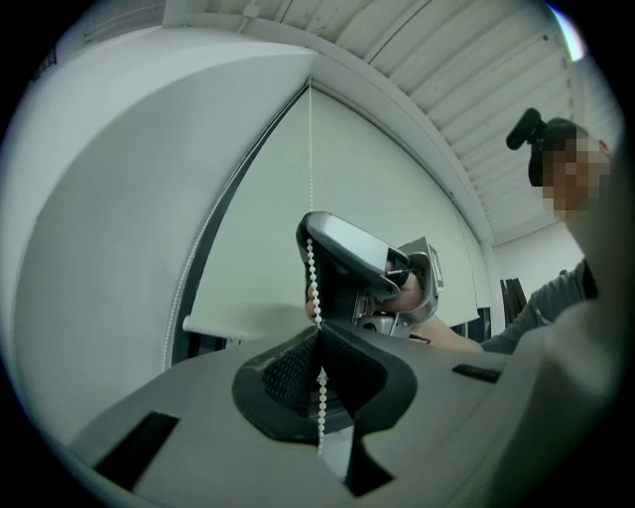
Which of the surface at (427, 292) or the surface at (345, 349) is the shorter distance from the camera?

The surface at (345, 349) is closer.

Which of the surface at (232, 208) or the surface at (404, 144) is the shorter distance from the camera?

The surface at (232, 208) is closer.

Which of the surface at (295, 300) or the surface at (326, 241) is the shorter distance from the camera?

The surface at (326, 241) is closer.

